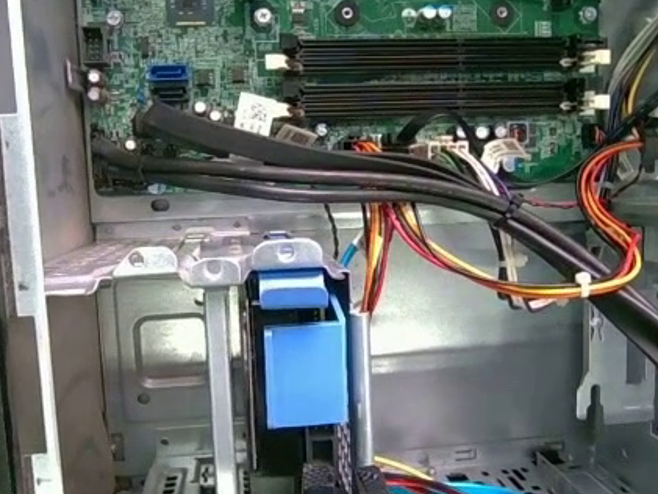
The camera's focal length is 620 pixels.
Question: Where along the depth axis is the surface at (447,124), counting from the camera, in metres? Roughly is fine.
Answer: around 0.29 m

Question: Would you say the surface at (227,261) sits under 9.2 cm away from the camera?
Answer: no

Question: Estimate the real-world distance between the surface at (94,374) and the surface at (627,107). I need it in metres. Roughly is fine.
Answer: around 0.28 m

